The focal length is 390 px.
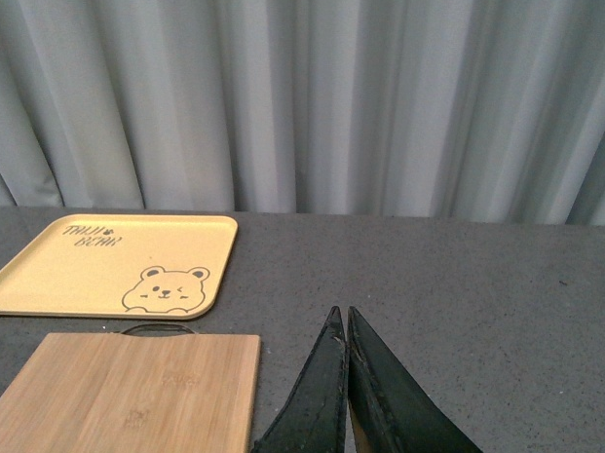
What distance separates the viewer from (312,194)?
0.681 meters

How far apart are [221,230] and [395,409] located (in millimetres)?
581

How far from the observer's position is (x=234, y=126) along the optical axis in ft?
2.031

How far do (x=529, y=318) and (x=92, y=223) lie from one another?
66.4 cm

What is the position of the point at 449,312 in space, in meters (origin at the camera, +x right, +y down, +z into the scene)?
(0.180, 0.105, 0.474)

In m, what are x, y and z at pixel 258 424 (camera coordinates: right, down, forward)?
(-0.040, 0.180, 0.350)

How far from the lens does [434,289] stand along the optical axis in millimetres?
509

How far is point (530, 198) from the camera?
670 millimetres

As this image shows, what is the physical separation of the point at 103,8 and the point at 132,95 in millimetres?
117

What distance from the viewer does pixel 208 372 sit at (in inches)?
14.95

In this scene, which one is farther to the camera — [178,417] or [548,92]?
[548,92]

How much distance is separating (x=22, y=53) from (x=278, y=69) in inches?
14.66

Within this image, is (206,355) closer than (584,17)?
Yes

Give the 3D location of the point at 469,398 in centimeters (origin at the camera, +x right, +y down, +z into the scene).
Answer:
(16.1, 16.7, 37.3)

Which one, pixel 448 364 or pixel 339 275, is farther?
pixel 339 275

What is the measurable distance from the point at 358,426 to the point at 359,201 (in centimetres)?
60.4

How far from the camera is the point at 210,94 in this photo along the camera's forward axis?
1.892ft

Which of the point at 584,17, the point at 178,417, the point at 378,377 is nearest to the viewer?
the point at 378,377

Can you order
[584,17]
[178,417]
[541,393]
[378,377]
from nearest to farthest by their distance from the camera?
[378,377] < [178,417] < [541,393] < [584,17]

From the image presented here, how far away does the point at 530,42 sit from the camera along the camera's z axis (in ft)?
1.744

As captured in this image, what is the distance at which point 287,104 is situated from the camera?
59.2 cm

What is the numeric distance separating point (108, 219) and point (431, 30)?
1.911ft

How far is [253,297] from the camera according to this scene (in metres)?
0.497
